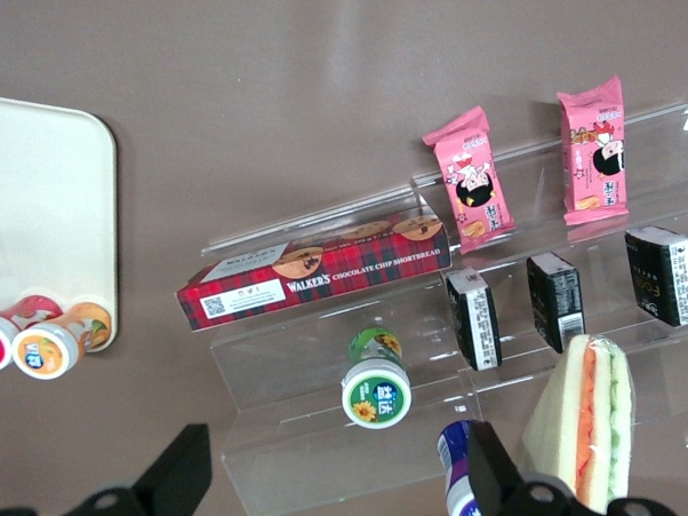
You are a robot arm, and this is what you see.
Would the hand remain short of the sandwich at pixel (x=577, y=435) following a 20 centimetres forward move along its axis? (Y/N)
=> N.
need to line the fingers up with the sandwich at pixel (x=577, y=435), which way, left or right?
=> Right.
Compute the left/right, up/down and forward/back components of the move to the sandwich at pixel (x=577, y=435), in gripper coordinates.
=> 15.6 centimetres to the right; 8.0 centimetres down; 14.9 centimetres forward.
